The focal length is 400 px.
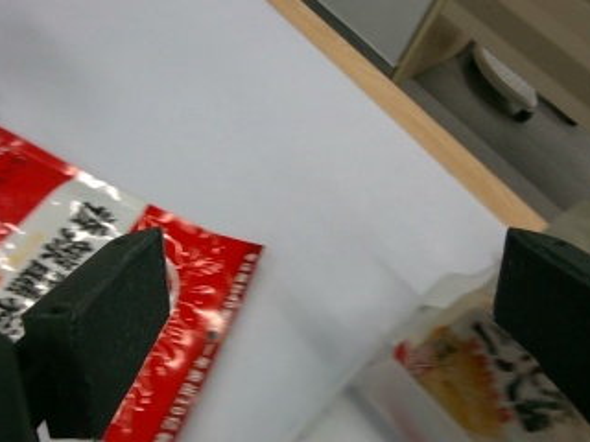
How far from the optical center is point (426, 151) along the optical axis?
0.462 metres

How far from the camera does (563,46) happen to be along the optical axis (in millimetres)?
1170

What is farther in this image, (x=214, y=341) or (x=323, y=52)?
(x=323, y=52)

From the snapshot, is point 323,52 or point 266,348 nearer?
point 266,348

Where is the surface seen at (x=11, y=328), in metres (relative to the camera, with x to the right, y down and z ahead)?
(-0.172, 0.066, 0.241)

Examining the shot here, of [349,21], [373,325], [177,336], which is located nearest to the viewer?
[177,336]

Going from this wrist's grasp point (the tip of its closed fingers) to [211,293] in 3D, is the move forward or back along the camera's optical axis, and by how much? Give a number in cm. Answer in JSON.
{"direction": "forward", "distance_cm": 17.4}

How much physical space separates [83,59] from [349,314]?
0.345m

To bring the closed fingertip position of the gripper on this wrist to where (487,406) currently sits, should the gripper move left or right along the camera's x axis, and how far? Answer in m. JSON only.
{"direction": "right", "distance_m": 0.097}

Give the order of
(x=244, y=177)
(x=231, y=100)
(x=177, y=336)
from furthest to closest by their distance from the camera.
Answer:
1. (x=231, y=100)
2. (x=244, y=177)
3. (x=177, y=336)

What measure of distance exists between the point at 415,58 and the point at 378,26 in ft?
0.618

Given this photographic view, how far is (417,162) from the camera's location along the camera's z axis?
0.447m

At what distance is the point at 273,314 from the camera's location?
30.2 cm

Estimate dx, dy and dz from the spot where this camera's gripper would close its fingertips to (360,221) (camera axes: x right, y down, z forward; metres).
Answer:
(0.052, -0.008, 0.264)

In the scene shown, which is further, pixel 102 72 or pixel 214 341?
pixel 102 72

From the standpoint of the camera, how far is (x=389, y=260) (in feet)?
1.187

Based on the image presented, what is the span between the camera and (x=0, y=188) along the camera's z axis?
0.886 feet

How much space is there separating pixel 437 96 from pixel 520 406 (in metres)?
1.671

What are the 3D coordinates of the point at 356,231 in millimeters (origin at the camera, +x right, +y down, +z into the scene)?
(57, 9, 369)

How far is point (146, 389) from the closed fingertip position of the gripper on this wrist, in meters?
0.188

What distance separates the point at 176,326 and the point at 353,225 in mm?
181

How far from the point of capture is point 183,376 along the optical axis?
0.817 ft

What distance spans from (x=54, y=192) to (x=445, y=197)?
36.4 centimetres

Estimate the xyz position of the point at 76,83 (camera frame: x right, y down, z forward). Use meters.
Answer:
(-0.201, -0.127, 0.368)

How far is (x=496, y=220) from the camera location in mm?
435

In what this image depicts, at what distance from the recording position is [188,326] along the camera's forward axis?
0.270 meters
